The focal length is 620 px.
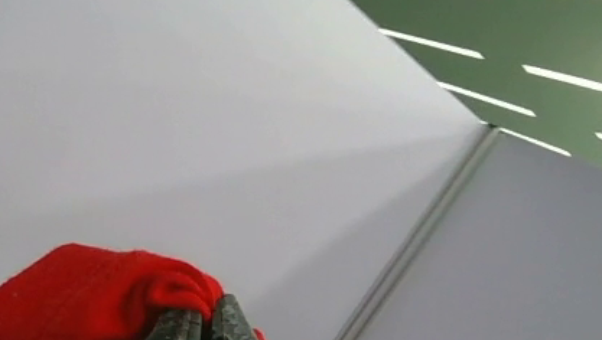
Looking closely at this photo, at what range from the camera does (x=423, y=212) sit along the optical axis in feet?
4.041

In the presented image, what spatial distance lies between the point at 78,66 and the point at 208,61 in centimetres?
18.4

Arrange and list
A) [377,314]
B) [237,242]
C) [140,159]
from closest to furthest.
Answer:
[140,159] → [237,242] → [377,314]

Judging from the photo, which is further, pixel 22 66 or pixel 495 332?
pixel 495 332

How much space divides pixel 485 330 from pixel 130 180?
2.117 feet

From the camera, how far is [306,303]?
1.156 metres

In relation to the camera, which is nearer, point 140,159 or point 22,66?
point 22,66

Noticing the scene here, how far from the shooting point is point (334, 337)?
1233 millimetres

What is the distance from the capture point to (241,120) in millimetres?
944

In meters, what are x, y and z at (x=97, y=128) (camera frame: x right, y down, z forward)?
(-0.279, -0.056, 0.826)

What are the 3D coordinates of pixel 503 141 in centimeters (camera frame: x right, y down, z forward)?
(37.3, -4.9, 123.9)

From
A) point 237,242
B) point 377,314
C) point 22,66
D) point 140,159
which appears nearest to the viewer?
point 22,66

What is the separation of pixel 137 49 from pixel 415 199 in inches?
24.18

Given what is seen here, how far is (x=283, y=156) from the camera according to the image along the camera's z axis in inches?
39.72

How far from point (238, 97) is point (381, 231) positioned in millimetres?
422

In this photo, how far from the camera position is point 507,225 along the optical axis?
115.3 cm

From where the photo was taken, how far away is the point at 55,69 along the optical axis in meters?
0.771

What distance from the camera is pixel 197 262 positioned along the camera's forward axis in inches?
39.10

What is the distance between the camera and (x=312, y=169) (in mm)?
1050

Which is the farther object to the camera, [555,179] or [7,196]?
[555,179]

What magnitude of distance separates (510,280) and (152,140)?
25.57 inches

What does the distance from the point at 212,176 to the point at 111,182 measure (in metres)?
0.159

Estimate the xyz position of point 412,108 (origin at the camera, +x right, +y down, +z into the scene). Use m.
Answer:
(0.185, -0.102, 1.116)
